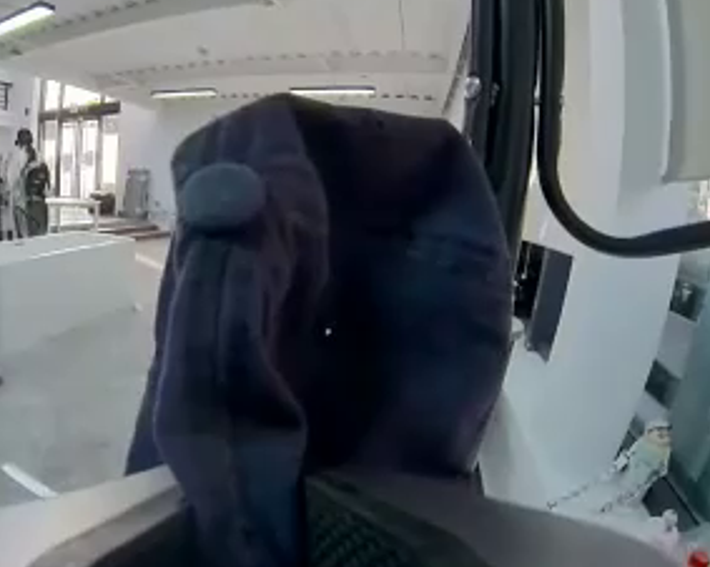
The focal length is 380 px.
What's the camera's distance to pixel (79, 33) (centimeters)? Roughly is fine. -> 291 cm
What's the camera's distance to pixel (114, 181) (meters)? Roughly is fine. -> 3.95 m
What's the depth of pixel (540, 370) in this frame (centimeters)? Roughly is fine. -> 170 cm
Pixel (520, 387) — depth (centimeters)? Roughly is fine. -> 149 cm
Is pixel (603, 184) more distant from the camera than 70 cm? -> Yep
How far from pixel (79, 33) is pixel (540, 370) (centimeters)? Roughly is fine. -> 500 cm
